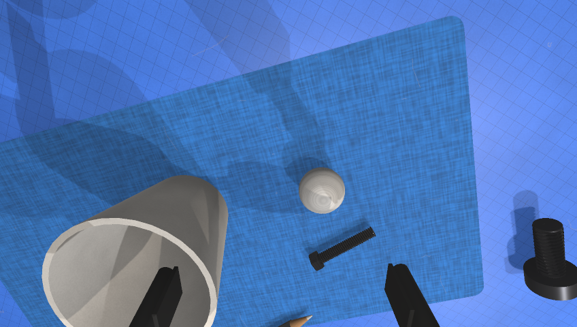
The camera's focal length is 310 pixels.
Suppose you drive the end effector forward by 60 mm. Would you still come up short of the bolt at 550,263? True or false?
False.

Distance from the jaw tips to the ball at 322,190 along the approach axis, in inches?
1.6 in.

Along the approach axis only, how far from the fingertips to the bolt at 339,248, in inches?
2.2 in.

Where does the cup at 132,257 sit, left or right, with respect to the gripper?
Left.

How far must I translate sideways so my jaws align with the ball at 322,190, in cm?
2.3 cm right.

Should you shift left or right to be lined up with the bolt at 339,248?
Right.

